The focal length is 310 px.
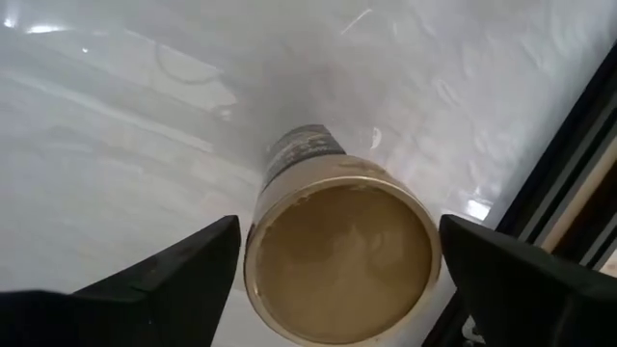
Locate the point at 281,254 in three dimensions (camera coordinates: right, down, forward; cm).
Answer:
(-1.2, 2.9, 11.0)

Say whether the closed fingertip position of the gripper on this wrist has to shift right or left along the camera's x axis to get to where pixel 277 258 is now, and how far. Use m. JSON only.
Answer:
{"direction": "left", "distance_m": 0.024}

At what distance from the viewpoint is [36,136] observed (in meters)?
0.18

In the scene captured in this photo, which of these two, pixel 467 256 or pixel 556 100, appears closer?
pixel 467 256

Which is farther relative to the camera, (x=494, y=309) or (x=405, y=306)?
(x=405, y=306)

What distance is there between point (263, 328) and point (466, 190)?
0.584ft

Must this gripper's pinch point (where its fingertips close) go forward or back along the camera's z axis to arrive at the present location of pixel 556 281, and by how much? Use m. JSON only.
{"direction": "back", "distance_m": 0.047}

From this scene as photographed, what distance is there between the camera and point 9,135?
0.18 m

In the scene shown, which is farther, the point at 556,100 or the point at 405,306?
the point at 556,100

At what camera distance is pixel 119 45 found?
0.17 metres

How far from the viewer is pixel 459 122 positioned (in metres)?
0.20

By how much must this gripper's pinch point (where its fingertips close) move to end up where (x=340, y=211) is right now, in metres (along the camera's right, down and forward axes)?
(-0.001, -0.005, 0.007)

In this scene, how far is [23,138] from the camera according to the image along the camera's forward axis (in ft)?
0.58

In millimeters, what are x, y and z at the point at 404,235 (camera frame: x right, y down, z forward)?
(33, 22, 114)

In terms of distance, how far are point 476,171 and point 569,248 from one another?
0.10 meters

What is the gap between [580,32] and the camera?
194 millimetres

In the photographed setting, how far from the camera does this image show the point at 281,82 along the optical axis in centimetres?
18.4

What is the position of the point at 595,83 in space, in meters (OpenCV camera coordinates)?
(0.185, -0.060, 0.204)

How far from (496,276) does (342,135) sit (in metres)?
0.13

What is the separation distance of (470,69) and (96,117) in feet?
0.74

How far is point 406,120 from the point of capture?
0.653ft

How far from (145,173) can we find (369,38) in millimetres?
158

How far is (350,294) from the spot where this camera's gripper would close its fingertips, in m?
0.03

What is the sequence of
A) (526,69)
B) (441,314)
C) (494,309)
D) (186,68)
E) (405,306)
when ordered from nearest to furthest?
(494,309) → (405,306) → (186,68) → (526,69) → (441,314)

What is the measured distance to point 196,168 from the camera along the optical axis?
0.634ft

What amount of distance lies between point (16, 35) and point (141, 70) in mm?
62

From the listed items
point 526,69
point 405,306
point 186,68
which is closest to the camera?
point 405,306
